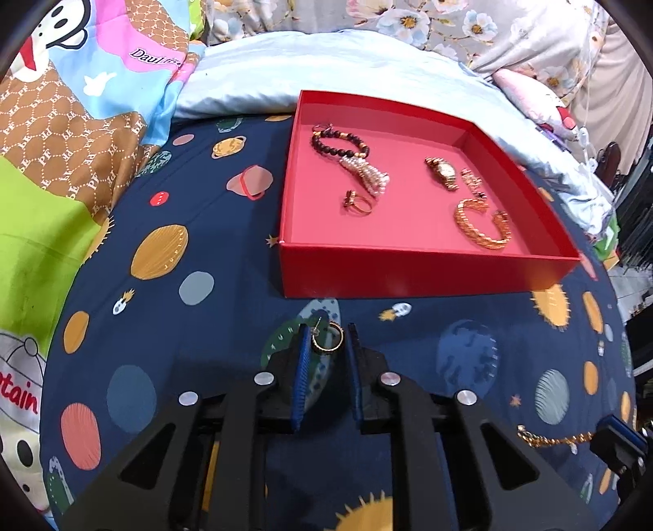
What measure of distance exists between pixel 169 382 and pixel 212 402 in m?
0.063

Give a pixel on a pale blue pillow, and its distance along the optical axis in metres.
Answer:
(265, 82), 0.281 metres

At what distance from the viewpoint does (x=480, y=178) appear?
261mm

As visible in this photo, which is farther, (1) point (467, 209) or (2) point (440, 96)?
(2) point (440, 96)

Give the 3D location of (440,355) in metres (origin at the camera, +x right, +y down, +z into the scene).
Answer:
(0.069, 0.055, 0.134)

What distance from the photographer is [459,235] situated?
0.638 feet

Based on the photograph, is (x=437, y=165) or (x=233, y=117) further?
(x=233, y=117)

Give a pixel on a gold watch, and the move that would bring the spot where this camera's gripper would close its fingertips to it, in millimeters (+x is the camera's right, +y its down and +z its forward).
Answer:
[442, 172], offset (121, -132, 99)

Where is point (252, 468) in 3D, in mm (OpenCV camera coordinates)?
(-18, 50, 45)

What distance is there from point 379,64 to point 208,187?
1.838 ft

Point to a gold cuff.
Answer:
(483, 225)

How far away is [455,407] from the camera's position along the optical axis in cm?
6.0

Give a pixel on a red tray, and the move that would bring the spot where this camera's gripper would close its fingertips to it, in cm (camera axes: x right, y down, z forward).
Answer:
(408, 273), offset (4.3, -3.0, -0.2)

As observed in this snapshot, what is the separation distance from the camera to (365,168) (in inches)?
8.27

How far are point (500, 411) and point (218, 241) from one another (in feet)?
0.743

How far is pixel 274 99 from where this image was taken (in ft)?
0.877

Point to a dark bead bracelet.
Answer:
(338, 141)

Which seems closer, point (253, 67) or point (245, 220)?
point (245, 220)

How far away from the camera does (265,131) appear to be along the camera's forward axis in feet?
0.862

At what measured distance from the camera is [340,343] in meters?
0.133

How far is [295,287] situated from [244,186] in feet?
0.381

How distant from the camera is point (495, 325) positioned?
14.8 centimetres

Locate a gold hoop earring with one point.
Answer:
(327, 338)
